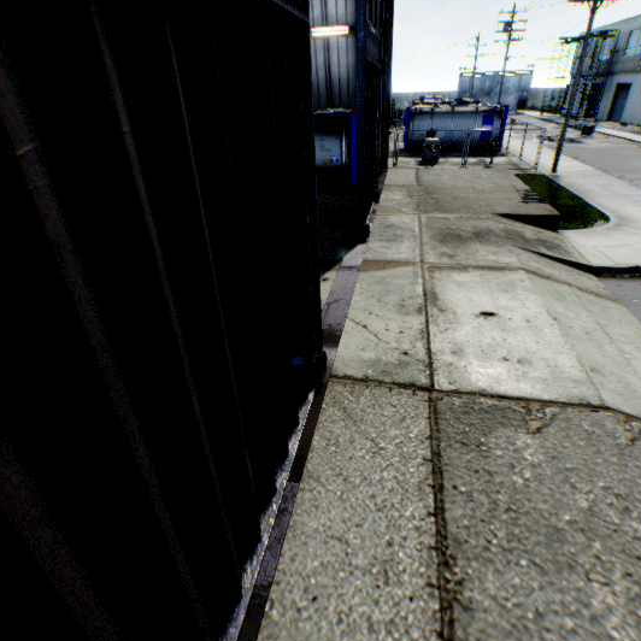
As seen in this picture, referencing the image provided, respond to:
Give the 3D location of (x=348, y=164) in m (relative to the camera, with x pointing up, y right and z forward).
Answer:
(6.63, 1.23, 15.97)

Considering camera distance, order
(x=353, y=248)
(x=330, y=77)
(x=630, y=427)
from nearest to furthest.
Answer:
1. (x=630, y=427)
2. (x=353, y=248)
3. (x=330, y=77)

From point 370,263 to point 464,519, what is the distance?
6452 millimetres

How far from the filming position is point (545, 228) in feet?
40.5

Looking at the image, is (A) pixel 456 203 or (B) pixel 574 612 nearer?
(B) pixel 574 612

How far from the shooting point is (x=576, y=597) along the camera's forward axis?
3315 millimetres

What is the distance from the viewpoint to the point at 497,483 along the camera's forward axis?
4.22 metres

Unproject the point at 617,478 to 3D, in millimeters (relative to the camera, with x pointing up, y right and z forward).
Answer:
(-1697, 3208, 4205)

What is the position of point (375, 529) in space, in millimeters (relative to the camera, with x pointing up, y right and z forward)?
(-2026, 543, 3865)

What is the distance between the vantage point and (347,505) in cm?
409

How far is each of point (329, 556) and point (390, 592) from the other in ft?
1.97

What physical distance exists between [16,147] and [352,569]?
12.7ft

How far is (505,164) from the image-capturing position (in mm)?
22604

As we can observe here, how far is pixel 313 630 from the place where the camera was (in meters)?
3.21

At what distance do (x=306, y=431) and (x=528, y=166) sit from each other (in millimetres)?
23248

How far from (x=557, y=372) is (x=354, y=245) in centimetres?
601

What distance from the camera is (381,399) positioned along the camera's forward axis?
5.38 metres

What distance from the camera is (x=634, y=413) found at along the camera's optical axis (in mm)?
5128

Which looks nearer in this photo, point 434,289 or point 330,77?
point 434,289

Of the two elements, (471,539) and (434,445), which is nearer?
(471,539)

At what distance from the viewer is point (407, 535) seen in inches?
150

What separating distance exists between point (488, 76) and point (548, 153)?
162 feet

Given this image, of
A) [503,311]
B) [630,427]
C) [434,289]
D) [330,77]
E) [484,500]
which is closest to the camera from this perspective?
[484,500]
